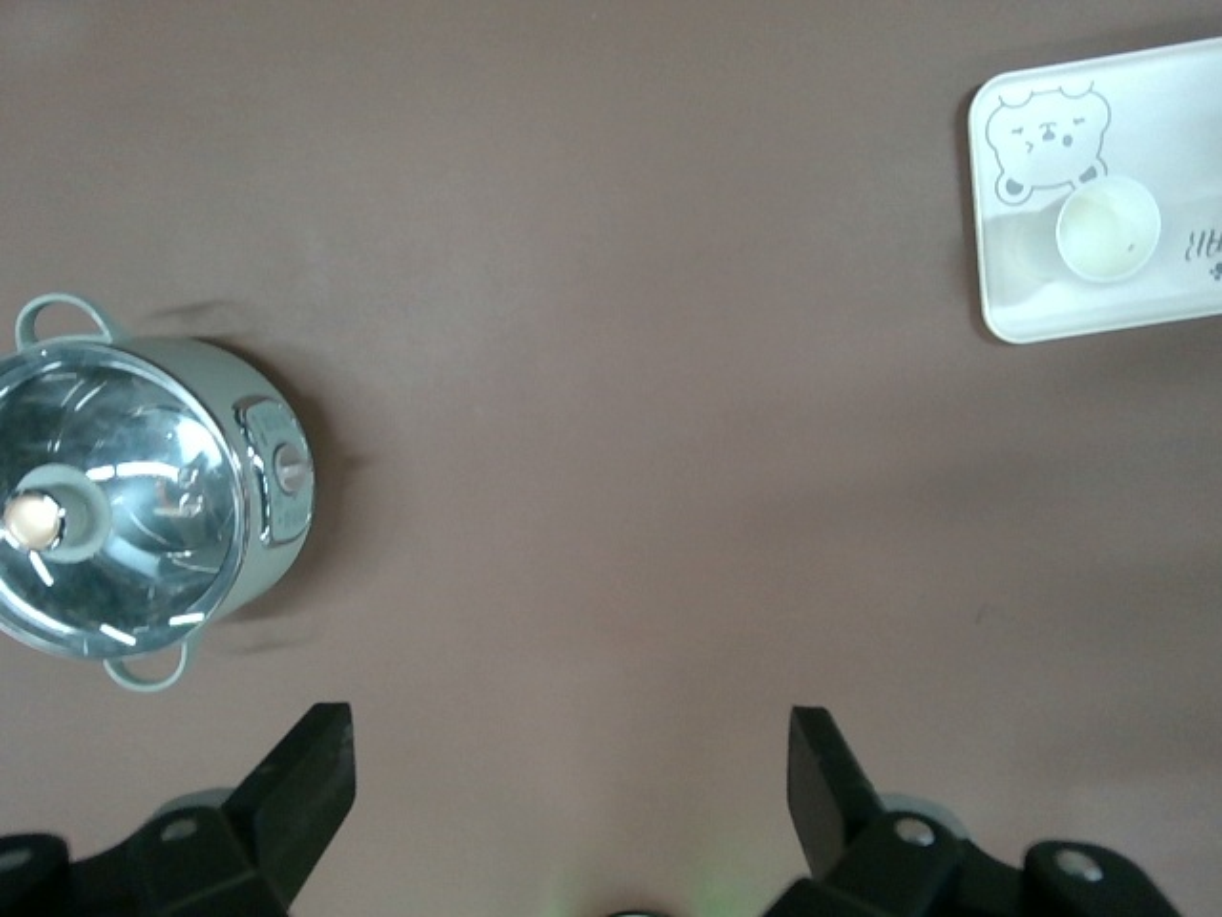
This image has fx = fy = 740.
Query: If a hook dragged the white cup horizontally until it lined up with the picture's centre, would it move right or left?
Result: Left
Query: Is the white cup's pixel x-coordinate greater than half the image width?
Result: Yes
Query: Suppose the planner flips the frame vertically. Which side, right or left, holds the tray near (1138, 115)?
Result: Right
